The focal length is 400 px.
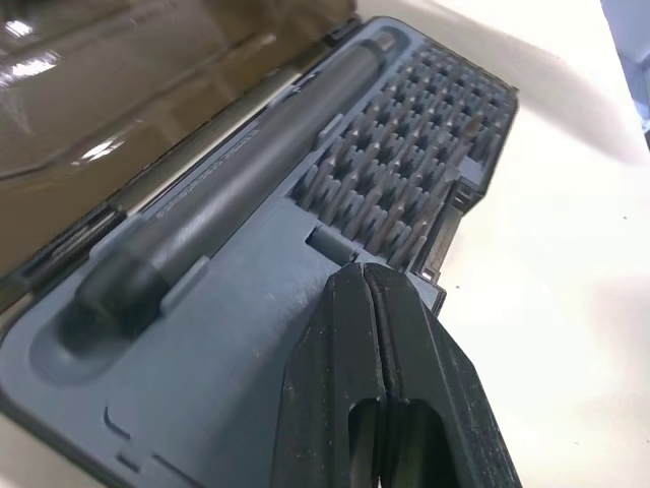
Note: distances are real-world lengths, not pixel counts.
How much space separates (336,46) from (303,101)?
4.4 cm

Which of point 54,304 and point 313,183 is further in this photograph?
point 313,183

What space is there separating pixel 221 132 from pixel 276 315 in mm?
68

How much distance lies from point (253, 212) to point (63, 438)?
0.215ft

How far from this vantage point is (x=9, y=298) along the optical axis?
0.09 m

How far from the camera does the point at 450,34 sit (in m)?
0.24

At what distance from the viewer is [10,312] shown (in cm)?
8.7

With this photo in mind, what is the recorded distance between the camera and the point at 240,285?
0.322 feet

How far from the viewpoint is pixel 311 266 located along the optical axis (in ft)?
0.35

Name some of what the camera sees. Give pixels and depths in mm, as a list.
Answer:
- dark driver handle [244, 193]: 109 mm

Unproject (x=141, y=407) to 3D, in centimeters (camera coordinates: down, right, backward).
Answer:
(3.2, -3.7, -7.9)

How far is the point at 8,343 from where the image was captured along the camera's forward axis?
0.260 ft

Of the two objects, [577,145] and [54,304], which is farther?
[577,145]

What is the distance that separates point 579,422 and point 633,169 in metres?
0.17

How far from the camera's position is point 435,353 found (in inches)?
2.44

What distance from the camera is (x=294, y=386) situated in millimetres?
62

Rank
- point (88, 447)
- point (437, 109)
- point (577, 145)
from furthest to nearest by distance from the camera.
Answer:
point (577, 145)
point (437, 109)
point (88, 447)

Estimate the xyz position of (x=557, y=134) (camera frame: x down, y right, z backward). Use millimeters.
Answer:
(-60, 125, -214)
